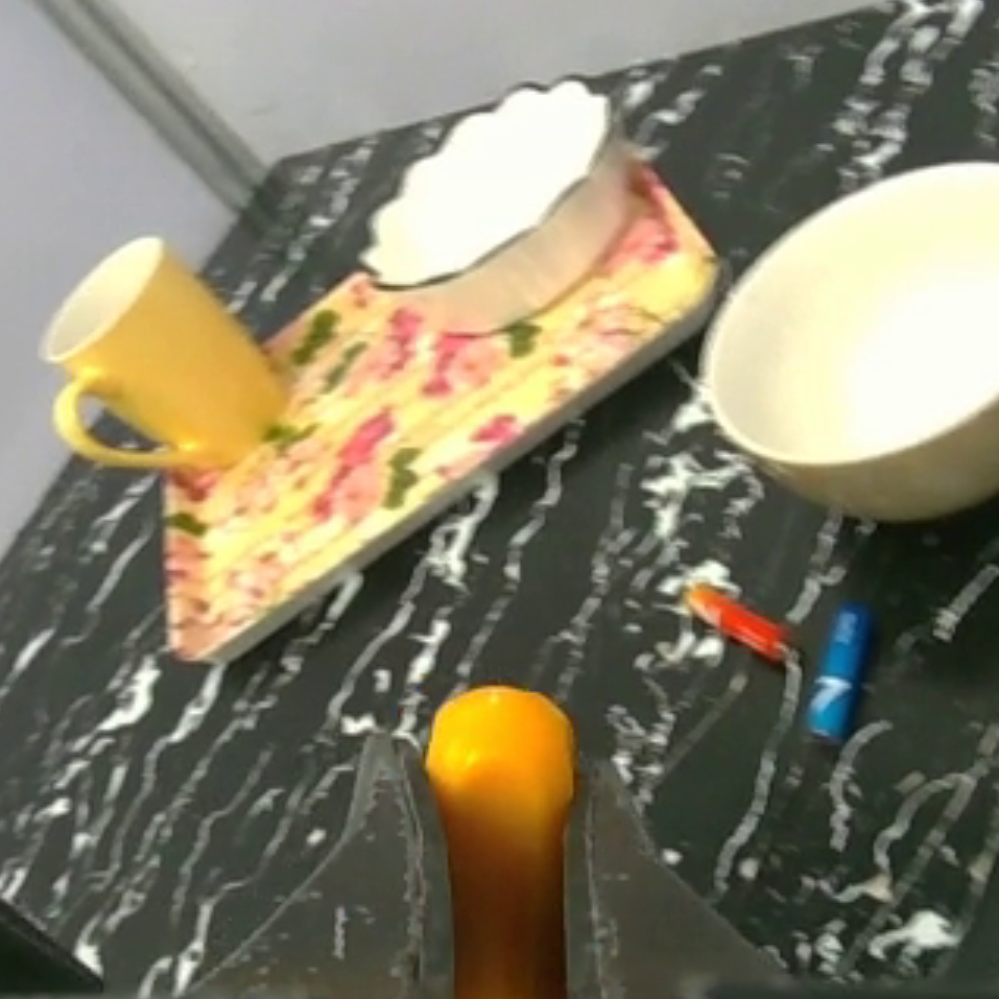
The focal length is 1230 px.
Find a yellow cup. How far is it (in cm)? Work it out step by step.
Pixel: (151, 355)
Opposite edges: (73, 295), (230, 466)
Size in pixels = √((230 - 73)² + (466 - 295)²) = 232 px
Physical size ≈ 11.5 cm
Distance = focal length · physical size / size in pixels = 1230 · 11.5 / 232 = 61.0 cm
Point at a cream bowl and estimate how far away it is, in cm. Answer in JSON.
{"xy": [906, 339], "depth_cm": 38.0}
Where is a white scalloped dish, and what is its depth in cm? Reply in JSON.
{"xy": [505, 176], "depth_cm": 59.3}
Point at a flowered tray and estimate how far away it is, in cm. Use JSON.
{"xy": [436, 418], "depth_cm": 56.4}
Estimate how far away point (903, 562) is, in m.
0.381
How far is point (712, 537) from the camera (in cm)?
43.3
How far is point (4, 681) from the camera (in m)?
0.678
